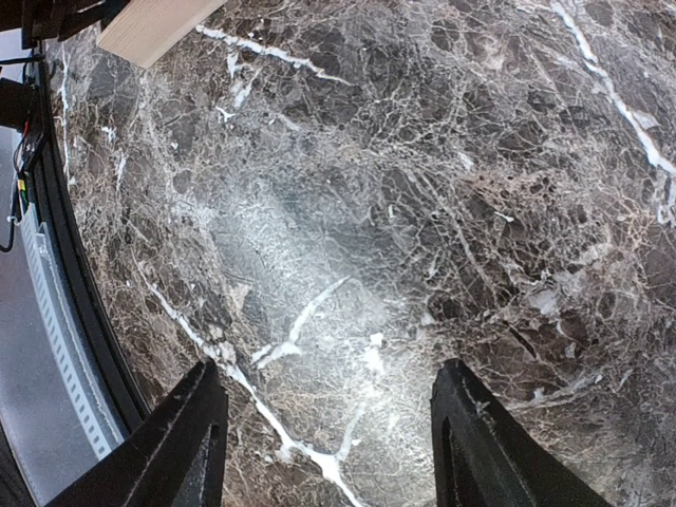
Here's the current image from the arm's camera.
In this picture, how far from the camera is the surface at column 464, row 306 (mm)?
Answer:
Close to 145 mm.
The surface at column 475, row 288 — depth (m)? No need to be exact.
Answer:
Estimated at 0.14 m.
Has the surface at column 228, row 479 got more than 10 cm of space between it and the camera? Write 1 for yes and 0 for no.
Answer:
1
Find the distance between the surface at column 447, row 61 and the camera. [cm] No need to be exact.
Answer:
It's about 15 cm away.
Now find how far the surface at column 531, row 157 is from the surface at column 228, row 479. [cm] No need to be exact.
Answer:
I get 25 cm.
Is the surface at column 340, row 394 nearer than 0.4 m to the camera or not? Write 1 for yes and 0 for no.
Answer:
1
